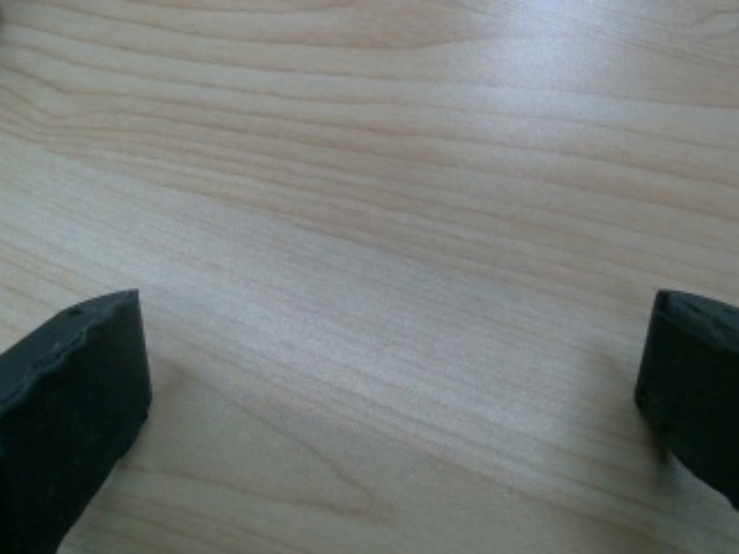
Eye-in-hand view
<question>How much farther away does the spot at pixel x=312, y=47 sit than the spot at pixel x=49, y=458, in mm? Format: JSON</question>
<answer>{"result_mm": 81}</answer>
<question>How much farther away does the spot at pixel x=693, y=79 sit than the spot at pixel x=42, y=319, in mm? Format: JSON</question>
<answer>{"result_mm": 38}</answer>
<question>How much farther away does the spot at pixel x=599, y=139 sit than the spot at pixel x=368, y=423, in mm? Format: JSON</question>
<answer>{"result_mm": 33}</answer>
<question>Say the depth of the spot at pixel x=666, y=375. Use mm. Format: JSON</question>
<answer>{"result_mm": 79}</answer>
